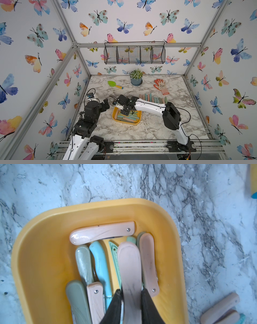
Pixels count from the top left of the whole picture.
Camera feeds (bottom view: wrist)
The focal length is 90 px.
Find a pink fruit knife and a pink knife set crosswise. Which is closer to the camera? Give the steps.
Pink fruit knife: at (129, 267), depth ≈ 8.4 cm
Pink knife set crosswise: at (102, 232), depth ≈ 13.7 cm
Compare the depths: 8.4 < 13.7
Answer: pink fruit knife
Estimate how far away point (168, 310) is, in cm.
14.5
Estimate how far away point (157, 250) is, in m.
0.141
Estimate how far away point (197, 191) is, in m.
0.169
